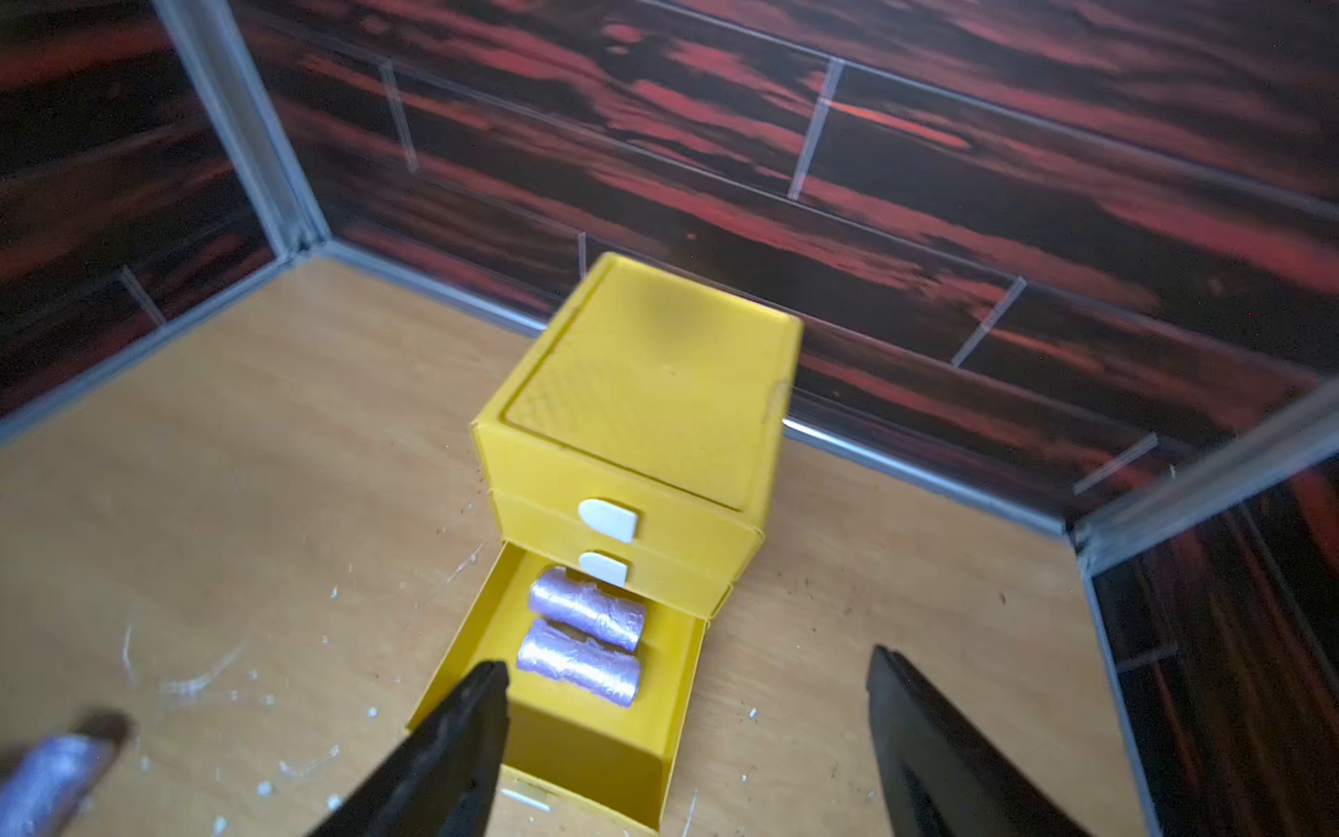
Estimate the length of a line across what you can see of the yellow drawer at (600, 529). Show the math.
Real span ~ 18.6 cm
Edges: (488, 488), (738, 579)
Span in pixels = sqrt((738 - 488)**2 + (579 - 488)**2) = 266 px
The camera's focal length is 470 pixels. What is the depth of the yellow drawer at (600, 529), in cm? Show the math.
Depth = focal length * real span / span in pixels = 470 * 18.6 / 266 = 32.9 cm
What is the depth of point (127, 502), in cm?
43.4
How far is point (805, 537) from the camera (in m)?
0.535
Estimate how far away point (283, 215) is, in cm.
66.3
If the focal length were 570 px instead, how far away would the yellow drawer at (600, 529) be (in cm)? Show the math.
Depth = focal length * real span / span in pixels = 570 * 18.6 / 266 = 39.9 cm
